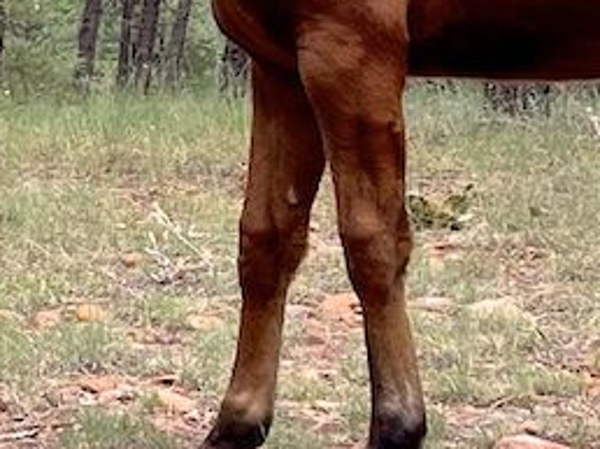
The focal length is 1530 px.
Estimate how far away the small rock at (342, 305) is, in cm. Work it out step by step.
Endpoints: (318, 307), (360, 307)
Actual size ~ 16.4 cm
Apparent size = 360 - 318 = 42 px
Distance from the camera = focal length * actual size / apparent size = 1530 * 16.4 / 42 = 597.4 cm
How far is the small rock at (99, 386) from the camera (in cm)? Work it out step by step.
Endpoints: (79, 385), (119, 385)
Actual size ~ 12.7 cm
Apparent size = 119 - 79 = 40 px
Distance from the camera = focal length * actual size / apparent size = 1530 * 12.7 / 40 = 485.8 cm
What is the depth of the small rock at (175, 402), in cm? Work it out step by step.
Endpoints: (155, 393), (196, 409)
Actual size ~ 13.6 cm
Apparent size = sqrt((196 - 155)**2 + (409 - 393)**2) = 44 px
Distance from the camera = focal length * actual size / apparent size = 1530 * 13.6 / 44 = 472.9 cm
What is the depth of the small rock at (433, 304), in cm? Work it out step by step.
Endpoints: (412, 303), (456, 305)
Actual size ~ 16.9 cm
Apparent size = sqrt((456 - 412)**2 + (305 - 303)**2) = 44 px
Distance from the camera = focal length * actual size / apparent size = 1530 * 16.9 / 44 = 587.7 cm
